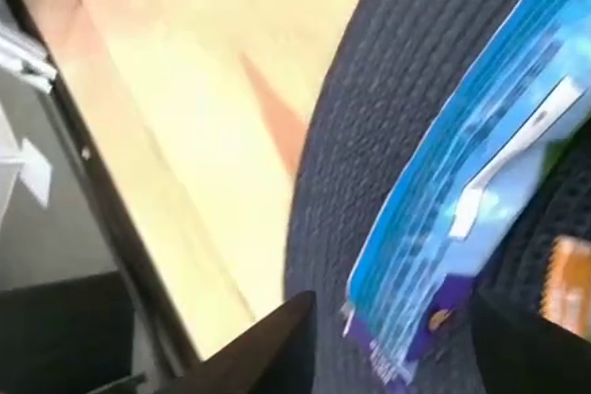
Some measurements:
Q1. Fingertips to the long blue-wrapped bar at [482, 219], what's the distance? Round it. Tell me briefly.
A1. 0.03 meters, roughly.

